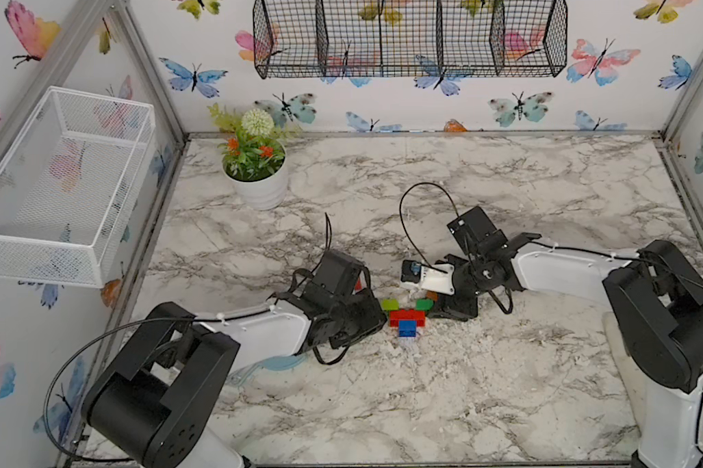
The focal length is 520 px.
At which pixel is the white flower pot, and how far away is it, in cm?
(261, 193), 104.6 cm
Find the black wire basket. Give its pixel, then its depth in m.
(417, 18), 0.990 m
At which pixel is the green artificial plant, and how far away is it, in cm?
(253, 148), 98.8 cm
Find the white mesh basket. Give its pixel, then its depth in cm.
(66, 189), 88.4 cm
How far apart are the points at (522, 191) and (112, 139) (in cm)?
79.8
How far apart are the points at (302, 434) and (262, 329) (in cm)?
34.5
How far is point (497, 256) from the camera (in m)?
0.722
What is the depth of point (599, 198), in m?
1.115
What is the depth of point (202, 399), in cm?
46.5
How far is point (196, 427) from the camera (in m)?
0.475
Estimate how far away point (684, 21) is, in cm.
102.3
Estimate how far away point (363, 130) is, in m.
1.270
